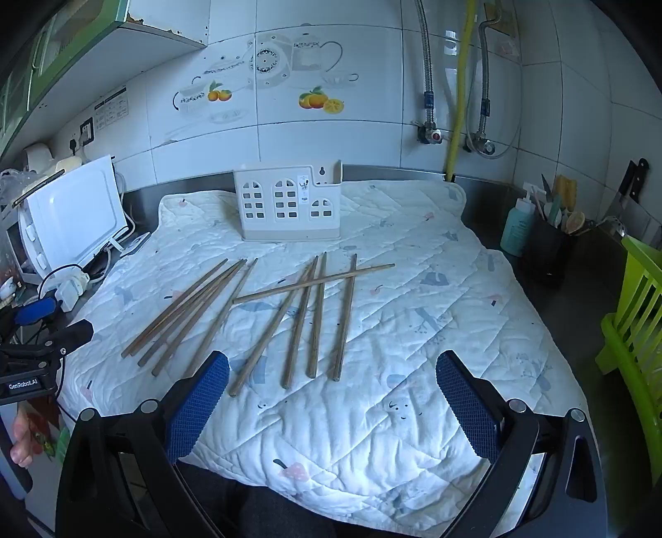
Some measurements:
**Question:** Depth-wise, the surface at (420, 284) or the surface at (440, 325): which comes first?
(a) the surface at (420, 284)
(b) the surface at (440, 325)
**Answer:** (b) the surface at (440, 325)

**Question:** Let me know whether the surface at (130, 329) is farther from the camera than 60 cm.
(a) No
(b) Yes
**Answer:** (a) No

**Question:** is the surface at (182, 264) more distant from the lens than the surface at (514, 345)
(a) Yes
(b) No
**Answer:** (a) Yes

**Question:** Looking at this photo, what's the depth of the surface at (397, 431)?
(a) 31.6 cm
(b) 10.8 cm
(c) 18.5 cm
**Answer:** (c) 18.5 cm

**Question:** Q: distance between the surface at (514, 345) and the surface at (420, 284)?
(a) 46.7 cm
(b) 16.1 cm
(c) 27.4 cm
**Answer:** (b) 16.1 cm

**Question:** What distance is the surface at (118, 205) from the camera at?
(a) 202.7 cm
(b) 25.8 cm
(c) 102.0 cm
(d) 51.3 cm
**Answer:** (d) 51.3 cm

**Question:** What is the Euclidean distance between the surface at (397, 431) and the surface at (130, 329)?
(a) 35.5 cm
(b) 18.9 cm
**Answer:** (a) 35.5 cm

**Question:** Now find how far the surface at (118, 205) is from the surface at (440, 325).
(a) 157.7 cm
(b) 81.2 cm
**Answer:** (b) 81.2 cm

